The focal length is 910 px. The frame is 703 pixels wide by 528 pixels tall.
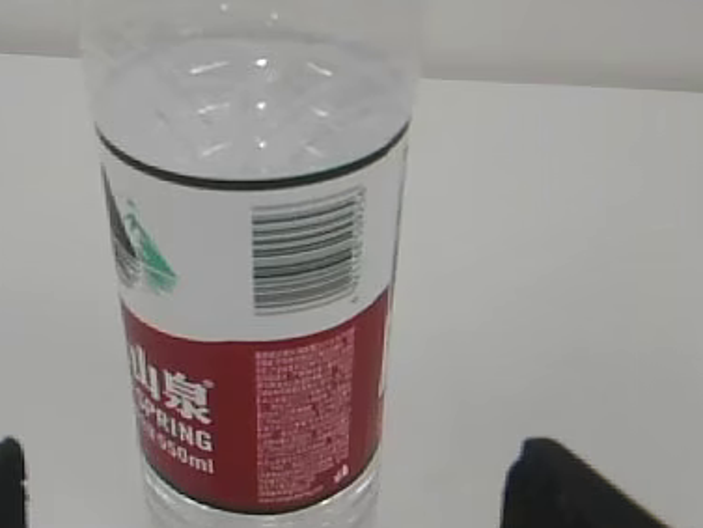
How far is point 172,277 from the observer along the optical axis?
0.167m

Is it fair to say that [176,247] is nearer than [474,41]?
Yes

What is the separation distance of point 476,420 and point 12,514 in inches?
7.88

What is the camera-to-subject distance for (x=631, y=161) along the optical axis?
1.360 feet

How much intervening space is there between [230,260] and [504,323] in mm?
183

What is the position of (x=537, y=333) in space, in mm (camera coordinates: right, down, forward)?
(64, 24, 323)

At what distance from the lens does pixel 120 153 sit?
157 mm

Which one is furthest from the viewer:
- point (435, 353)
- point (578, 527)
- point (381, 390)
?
point (435, 353)

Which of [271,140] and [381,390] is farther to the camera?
[381,390]

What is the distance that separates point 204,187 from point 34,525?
5.68 inches

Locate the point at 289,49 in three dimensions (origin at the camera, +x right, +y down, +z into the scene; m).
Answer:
(-0.010, -0.035, 0.149)

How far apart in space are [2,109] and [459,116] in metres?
0.219

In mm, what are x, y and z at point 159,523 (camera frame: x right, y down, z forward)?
(-49, 67, 231)

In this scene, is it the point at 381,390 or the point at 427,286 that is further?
the point at 427,286

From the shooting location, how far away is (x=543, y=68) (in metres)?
0.482

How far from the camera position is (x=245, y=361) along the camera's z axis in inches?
6.97

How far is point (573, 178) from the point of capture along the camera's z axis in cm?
40.3

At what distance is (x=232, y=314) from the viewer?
169mm

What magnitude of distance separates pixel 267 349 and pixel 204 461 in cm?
3.9

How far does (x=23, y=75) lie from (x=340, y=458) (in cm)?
33.3

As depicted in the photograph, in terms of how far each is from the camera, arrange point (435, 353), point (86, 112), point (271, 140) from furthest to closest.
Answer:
point (86, 112) > point (435, 353) > point (271, 140)

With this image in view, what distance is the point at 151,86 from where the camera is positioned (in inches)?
5.86

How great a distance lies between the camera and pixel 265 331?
0.566 feet
